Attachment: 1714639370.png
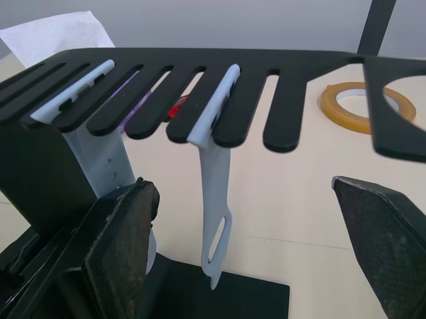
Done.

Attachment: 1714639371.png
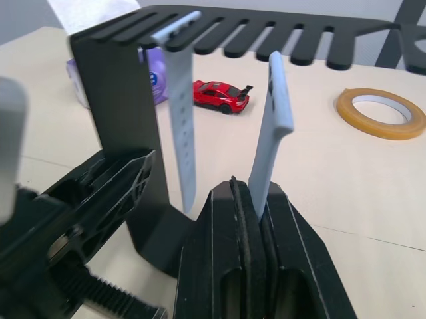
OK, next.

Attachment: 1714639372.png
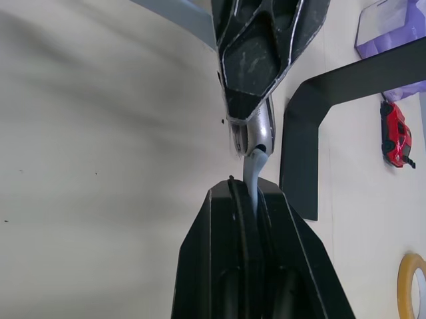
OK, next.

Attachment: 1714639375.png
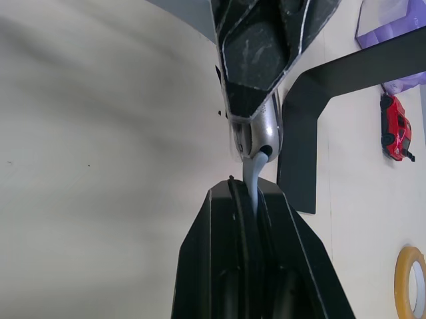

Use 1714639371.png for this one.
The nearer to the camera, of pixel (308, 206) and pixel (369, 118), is pixel (308, 206).
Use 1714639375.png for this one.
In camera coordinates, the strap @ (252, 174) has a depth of 7.4 centimeters.
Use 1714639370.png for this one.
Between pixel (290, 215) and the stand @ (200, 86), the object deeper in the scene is pixel (290, 215).
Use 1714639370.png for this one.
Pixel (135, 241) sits 7.3 centimeters from the camera.
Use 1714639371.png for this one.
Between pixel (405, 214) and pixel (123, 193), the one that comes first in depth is pixel (123, 193).
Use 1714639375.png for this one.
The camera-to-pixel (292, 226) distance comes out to 6.5 centimeters.
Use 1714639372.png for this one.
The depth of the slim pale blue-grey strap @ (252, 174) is 7.4 centimeters.
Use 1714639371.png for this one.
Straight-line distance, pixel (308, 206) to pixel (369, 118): 18.0 centimeters.
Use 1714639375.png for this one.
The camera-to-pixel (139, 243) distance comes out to 12.5 centimeters.
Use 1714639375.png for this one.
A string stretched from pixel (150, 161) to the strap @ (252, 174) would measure 7.6 centimeters.
